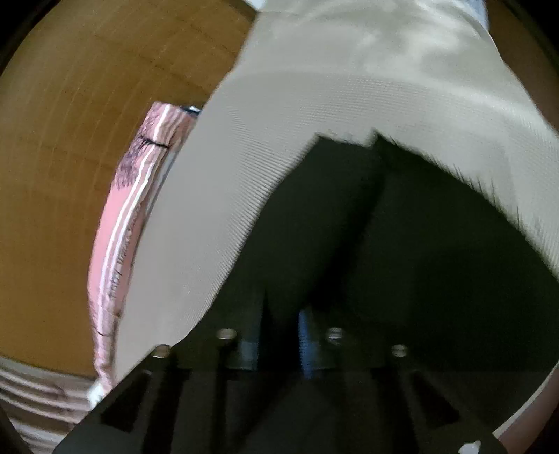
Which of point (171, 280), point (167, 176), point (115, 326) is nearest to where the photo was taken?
point (171, 280)

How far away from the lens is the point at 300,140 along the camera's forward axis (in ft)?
0.587

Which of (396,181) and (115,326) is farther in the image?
(115,326)

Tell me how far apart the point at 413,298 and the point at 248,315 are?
0.092 m

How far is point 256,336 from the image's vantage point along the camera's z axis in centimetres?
8.2

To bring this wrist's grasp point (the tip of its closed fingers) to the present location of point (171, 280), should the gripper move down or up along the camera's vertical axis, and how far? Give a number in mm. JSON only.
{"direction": "down", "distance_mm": 25}

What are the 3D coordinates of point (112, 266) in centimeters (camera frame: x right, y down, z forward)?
(-38.8, 6.8, 39.5)

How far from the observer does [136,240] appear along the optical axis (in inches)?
16.32

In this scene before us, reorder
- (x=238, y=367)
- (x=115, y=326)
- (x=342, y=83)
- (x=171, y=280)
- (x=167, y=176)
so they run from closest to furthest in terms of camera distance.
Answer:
(x=238, y=367) < (x=342, y=83) < (x=171, y=280) < (x=167, y=176) < (x=115, y=326)

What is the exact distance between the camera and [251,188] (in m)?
0.206

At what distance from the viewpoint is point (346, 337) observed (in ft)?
0.257

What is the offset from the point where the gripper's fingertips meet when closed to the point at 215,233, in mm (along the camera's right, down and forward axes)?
(-69, -41, 98)

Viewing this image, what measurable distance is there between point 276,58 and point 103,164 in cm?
49.0

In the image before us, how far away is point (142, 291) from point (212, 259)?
0.848 ft

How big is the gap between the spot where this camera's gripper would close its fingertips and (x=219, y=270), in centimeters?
10.2

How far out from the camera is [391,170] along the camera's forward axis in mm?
129

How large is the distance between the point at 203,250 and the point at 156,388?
7.68 inches

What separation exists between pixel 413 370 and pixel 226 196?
8.82 inches

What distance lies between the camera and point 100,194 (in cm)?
44.1

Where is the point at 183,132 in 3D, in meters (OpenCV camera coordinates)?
(-0.193, -0.214, 0.373)

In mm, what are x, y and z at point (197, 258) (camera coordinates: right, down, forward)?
(-94, 25, 241)

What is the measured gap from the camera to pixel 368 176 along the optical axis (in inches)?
5.19

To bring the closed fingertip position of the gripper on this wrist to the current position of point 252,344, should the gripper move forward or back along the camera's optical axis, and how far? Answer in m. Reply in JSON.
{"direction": "back", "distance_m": 0.051}

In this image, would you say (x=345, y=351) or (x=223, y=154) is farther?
(x=223, y=154)

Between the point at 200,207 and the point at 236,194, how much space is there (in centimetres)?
7.3

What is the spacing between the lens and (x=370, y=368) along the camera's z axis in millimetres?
61

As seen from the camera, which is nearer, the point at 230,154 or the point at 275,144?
the point at 275,144
